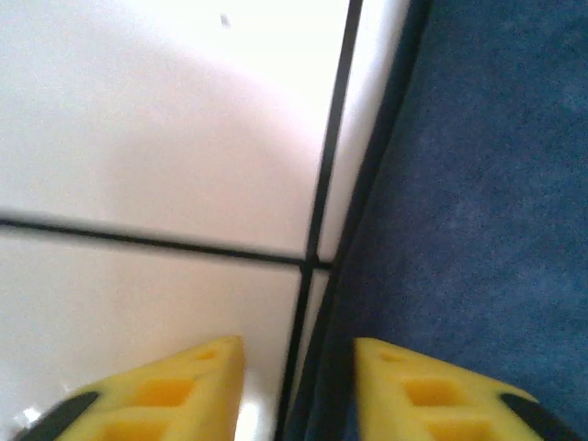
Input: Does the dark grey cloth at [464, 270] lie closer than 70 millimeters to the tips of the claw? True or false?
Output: true
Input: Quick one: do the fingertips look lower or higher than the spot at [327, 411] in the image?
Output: higher
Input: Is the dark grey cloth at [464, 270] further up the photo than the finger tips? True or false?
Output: true
